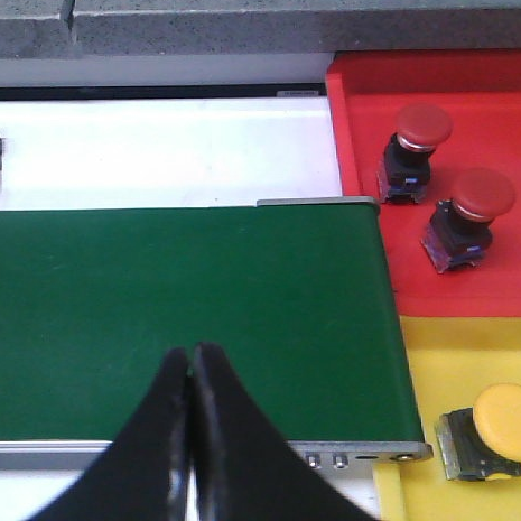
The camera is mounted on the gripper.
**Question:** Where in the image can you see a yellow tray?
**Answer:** x=475, y=365

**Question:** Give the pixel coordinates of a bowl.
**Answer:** Not in view.

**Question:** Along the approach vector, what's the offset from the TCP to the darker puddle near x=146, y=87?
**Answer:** Darker puddle not found.

